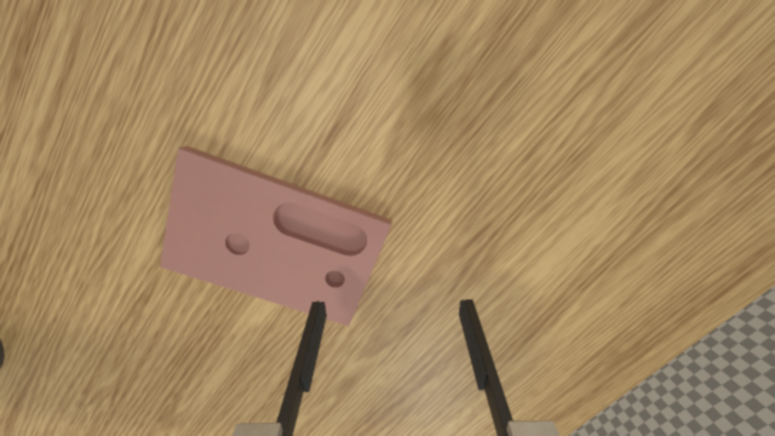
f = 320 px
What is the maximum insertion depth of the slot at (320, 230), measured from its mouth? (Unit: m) Around 0.007 m.
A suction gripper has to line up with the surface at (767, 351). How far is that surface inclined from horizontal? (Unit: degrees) Around 90°.
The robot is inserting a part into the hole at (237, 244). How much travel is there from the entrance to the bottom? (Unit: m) Around 0.004 m.
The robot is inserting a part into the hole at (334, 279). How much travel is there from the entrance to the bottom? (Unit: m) Around 0.006 m.
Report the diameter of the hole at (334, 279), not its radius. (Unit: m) Around 0.012 m.
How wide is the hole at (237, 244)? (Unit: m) Around 0.015 m.
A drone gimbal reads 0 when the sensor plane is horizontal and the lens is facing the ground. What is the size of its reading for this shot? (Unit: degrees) Around 20°.
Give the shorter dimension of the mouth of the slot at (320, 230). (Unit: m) Around 0.021 m.
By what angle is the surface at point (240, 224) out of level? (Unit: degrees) Around 0°.
